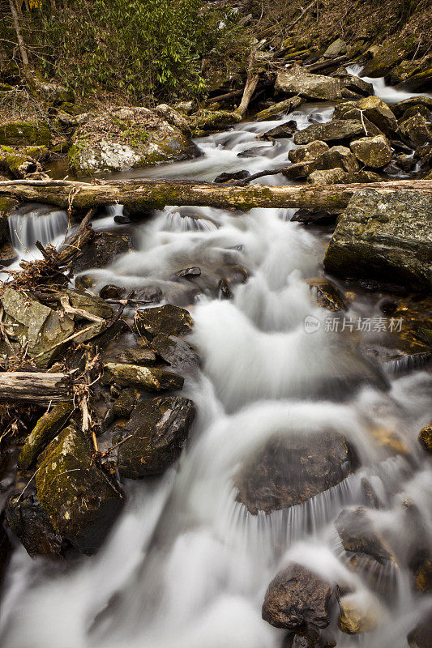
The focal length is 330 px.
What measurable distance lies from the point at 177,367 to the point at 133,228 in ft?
12.2

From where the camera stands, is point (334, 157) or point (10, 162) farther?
point (10, 162)

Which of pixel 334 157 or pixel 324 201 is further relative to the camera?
pixel 334 157

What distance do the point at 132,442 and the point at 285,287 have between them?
10.6 feet

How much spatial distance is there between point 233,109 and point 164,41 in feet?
11.9

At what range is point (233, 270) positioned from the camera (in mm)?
5348

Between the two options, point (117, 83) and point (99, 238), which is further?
point (117, 83)

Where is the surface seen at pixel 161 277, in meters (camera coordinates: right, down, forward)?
(-0.87, -0.75, 5.34)

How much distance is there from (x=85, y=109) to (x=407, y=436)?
46.3 ft

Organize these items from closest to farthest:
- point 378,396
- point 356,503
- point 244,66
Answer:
point 356,503, point 378,396, point 244,66

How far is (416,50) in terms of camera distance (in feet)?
41.0

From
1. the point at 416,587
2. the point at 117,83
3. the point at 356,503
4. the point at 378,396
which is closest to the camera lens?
the point at 416,587

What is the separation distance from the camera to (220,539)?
9.17ft

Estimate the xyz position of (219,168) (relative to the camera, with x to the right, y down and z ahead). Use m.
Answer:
(0.09, -4.28, 9.14)

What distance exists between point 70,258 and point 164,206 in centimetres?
210

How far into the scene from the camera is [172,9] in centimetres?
1252

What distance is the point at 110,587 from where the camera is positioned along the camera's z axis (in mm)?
2674

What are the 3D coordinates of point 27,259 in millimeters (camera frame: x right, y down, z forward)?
(-3404, -1167, 6027)

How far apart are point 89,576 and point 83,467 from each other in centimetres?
88

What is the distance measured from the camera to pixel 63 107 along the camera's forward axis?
12336 mm

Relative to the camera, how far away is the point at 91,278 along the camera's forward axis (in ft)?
17.2

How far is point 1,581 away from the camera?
265cm

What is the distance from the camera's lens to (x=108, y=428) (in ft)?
10.5
